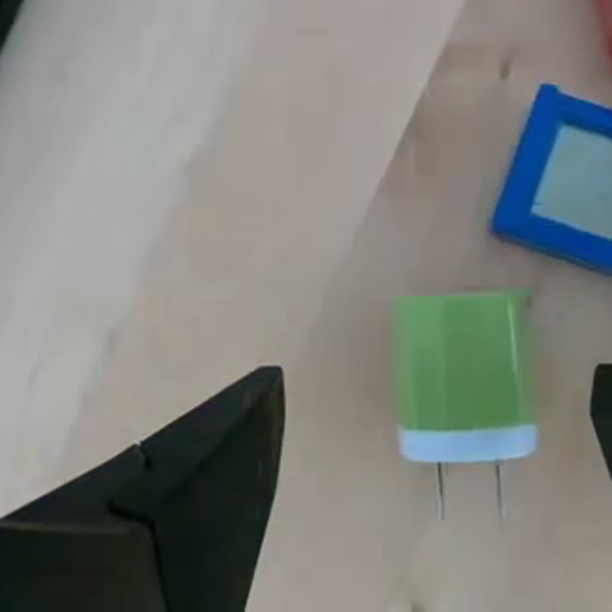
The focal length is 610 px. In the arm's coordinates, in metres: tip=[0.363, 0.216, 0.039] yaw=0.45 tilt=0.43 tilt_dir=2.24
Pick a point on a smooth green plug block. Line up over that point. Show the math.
Smooth green plug block: at (464, 368)
Going straight down, the gripper lands at: (437, 377)
Offset right in the picture ≈ 0.006 m
Offset up in the picture ≈ 0.003 m
Picture right, in the arm's axes = (cos(yaw), sin(yaw)) = (cos(0.45), sin(0.45)) = (0.900, 0.435)
Picture up, in the arm's axes = (-sin(yaw), cos(yaw)) = (-0.435, 0.900)
Move = offset right · picture right + offset up · picture up = 0.006 · (0.900, 0.435) + 0.003 · (-0.435, 0.900) = (0.004, 0.005) m
Goal = tip + move = (0.363, 0.216) + (0.004, 0.005) = (0.367, 0.221) m
Distance to move = √(0.004² + 0.005²) = 0.006 m
Lined up before the move (within 0.02 m)? 0.006 < 0.02, so yes
